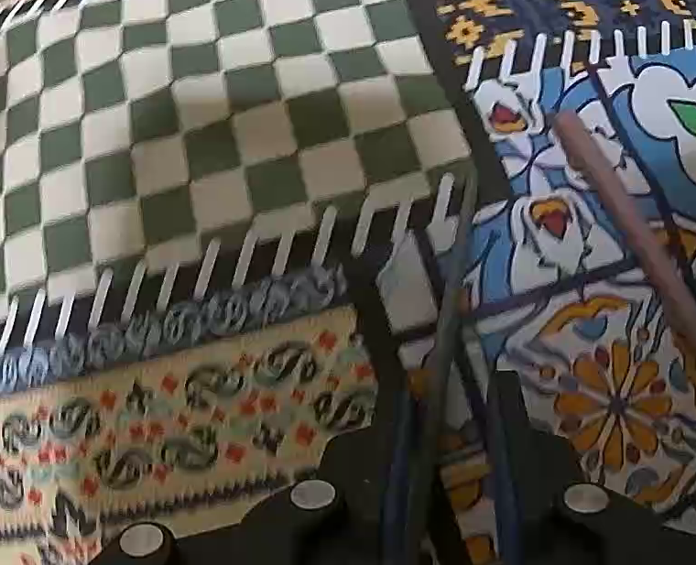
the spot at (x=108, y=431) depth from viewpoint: 125 mm
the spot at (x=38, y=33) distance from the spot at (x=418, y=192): 134 mm
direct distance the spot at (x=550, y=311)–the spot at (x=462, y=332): 22 mm
